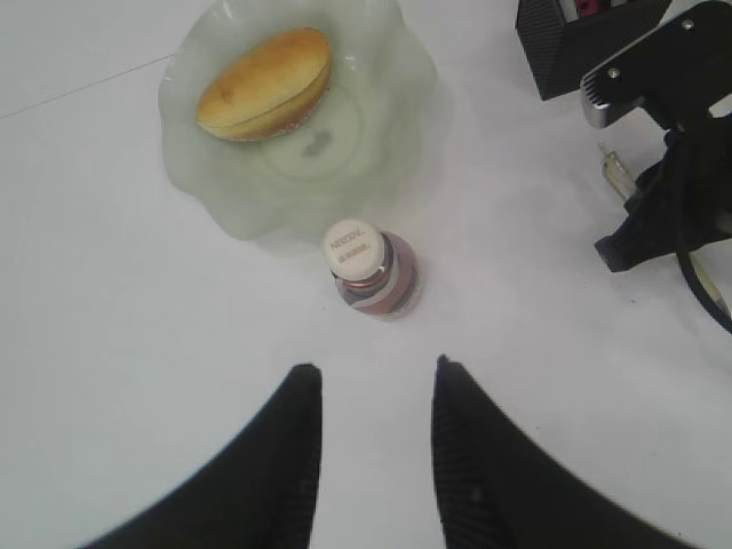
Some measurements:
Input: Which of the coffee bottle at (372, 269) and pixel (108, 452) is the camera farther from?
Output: pixel (108, 452)
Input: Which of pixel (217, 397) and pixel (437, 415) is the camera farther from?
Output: pixel (217, 397)
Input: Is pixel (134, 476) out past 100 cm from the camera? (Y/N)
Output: N
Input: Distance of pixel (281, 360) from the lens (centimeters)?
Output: 45.4 cm
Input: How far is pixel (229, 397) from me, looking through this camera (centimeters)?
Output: 45.7 cm
